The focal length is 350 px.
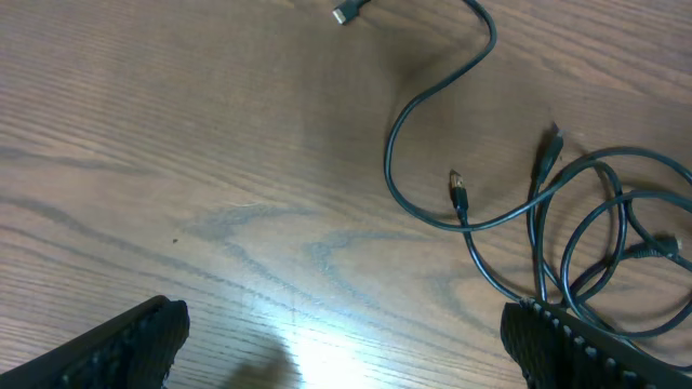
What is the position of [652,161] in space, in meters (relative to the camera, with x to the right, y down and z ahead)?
(0.290, -0.032, 0.331)

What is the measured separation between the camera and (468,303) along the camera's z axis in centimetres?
31.3

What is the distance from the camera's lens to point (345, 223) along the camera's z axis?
12.43 inches

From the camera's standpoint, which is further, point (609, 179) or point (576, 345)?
point (609, 179)

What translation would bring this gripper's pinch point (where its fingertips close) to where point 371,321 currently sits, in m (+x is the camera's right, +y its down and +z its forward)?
(0.021, 0.078, 0.214)

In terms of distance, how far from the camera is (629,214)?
31.9 centimetres

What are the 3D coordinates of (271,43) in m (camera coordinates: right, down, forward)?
(-0.072, -0.142, 0.329)

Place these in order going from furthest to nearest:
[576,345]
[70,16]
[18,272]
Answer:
[70,16]
[18,272]
[576,345]

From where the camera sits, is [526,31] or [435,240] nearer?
[435,240]

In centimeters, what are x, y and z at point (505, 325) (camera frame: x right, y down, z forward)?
(4.5, 3.7, 9.9)

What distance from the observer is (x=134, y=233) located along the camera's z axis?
30.9 centimetres

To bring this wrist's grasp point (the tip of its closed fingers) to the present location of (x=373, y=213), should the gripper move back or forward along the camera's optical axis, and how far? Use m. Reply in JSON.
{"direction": "forward", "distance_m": 0.222}

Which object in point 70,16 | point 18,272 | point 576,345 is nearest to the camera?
point 576,345

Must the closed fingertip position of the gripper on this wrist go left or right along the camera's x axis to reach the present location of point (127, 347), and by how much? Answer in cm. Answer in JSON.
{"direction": "left", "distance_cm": 4.5}

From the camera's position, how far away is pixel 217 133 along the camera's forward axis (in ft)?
1.047

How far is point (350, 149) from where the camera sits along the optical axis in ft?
1.057

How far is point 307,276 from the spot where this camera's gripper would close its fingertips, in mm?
221

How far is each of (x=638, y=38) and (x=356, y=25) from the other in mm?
280

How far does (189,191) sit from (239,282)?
0.304 ft

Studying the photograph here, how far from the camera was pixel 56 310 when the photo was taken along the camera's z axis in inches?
11.84

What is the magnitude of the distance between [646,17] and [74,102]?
0.555 meters

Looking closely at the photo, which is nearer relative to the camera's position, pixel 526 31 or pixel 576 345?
pixel 576 345

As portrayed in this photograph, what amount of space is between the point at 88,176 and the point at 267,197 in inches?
6.38

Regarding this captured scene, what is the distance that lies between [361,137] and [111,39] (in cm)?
25.0

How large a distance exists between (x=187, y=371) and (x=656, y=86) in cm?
51.1

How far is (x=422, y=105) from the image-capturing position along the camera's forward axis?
0.329 meters

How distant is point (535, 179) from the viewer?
1.068ft
